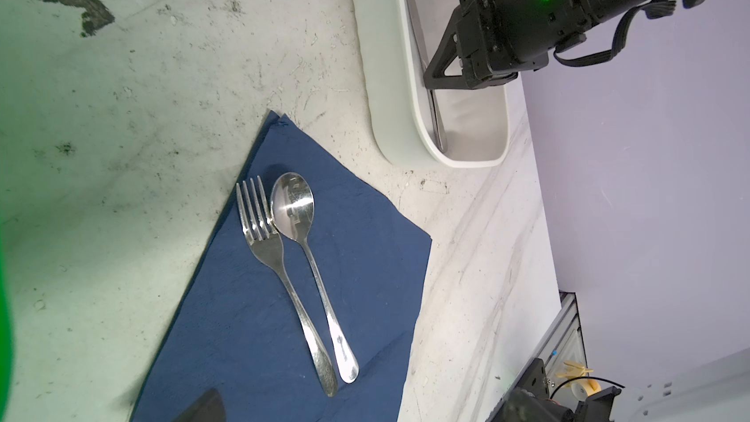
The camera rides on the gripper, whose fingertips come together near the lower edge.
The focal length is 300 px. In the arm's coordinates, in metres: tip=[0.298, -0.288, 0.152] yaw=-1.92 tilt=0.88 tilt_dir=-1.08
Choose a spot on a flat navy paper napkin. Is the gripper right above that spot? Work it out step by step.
Flat navy paper napkin: at (236, 334)
Going straight down, the gripper lands at: (237, 346)
Offset right in the image ≈ -0.001 m
Offset up in the image ≈ 0.007 m
Image right, in the arm's axes = (cos(yaw), sin(yaw)) = (cos(-1.92), sin(-1.92)) = (-0.342, -0.940)
Image up, in the arm's axes = (-sin(yaw), cos(yaw)) = (0.940, -0.342)
Move = offset right × image right + offset up × image up = -0.001 × (-0.342, -0.940) + 0.007 × (0.940, -0.342) = (0.007, -0.001) m
Goal = tip + move = (0.298, -0.288) + (0.007, -0.001) = (0.305, -0.289) m
Length of the move = √(0.007² + (-0.001)²) = 0.007 m
Lined up (within 0.02 m)? 0.007 < 0.02, so yes
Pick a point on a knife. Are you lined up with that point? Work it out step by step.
Knife: at (438, 127)
Going straight down, the gripper lands at: (237, 346)
Offset right in the image ≈ 0.213 m
Offset up in the image ≈ 0.209 m
Image right, in the arm's axes = (cos(yaw), sin(yaw)) = (cos(-1.92), sin(-1.92)) = (-0.342, -0.940)
Image up, in the arm's axes = (-sin(yaw), cos(yaw)) = (0.940, -0.342)
Move = offset right × image right + offset up × image up = 0.213 × (-0.342, -0.940) + 0.209 × (0.940, -0.342) = (0.124, -0.272) m
Goal = tip + move = (0.298, -0.288) + (0.124, -0.272) = (0.422, -0.560) m
Length of the move = √(0.124² + (-0.272)²) = 0.299 m
Lined up (within 0.02 m)? 0.299 ≥ 0.02, so no
